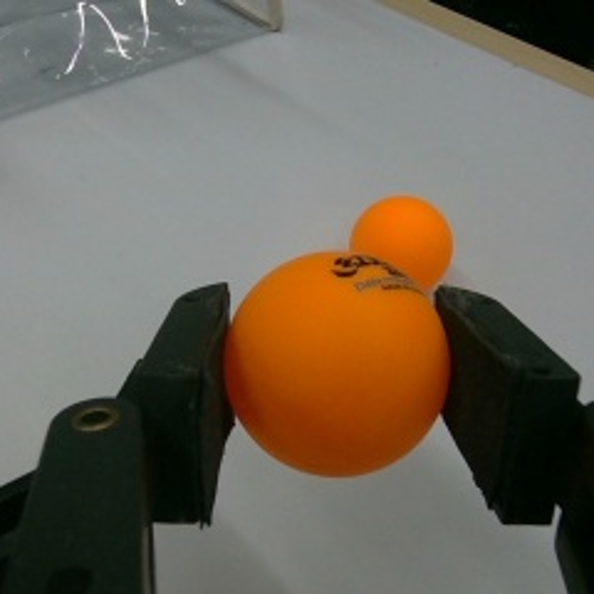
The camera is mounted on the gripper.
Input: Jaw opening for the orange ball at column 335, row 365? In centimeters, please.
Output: 3.5
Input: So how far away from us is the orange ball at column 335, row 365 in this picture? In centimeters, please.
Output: 7.8
